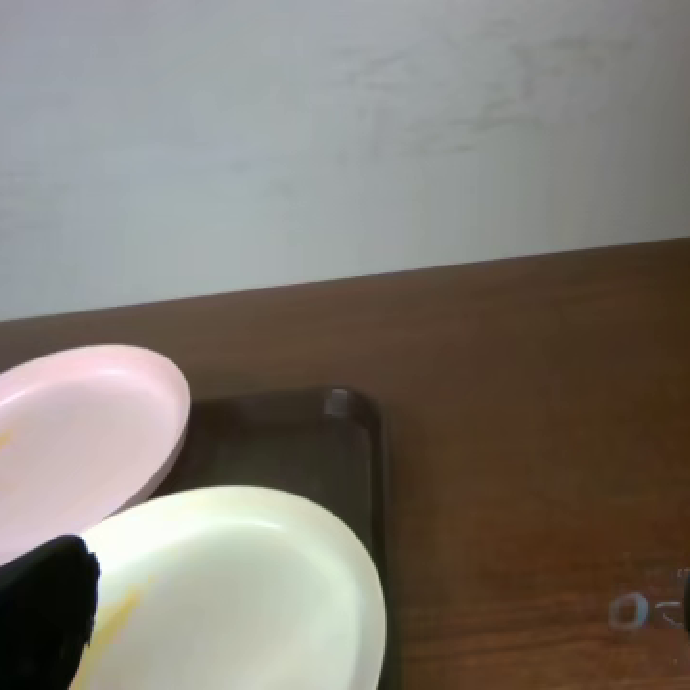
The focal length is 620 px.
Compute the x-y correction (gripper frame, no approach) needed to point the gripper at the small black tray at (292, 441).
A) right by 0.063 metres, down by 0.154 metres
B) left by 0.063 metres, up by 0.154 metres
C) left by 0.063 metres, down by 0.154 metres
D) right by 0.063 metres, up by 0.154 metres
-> C)
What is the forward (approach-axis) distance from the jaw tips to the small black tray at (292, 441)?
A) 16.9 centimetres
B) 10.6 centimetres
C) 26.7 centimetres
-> C)
